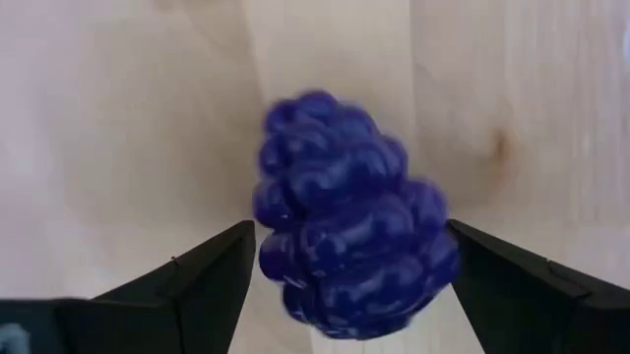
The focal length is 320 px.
**What distance separates the surface at (141, 157) from the camera? [millimeters] Answer in JSON.**
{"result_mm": 110}

**What's the range from the camera to the surface at (19, 273)? [millimeters] Answer in JSON.**
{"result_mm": 127}

**Is the surface at (409, 83) nearer to the camera than the surface at (319, 245), or the other way round? Answer in JSON.**
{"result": "surface at (319, 245)"}

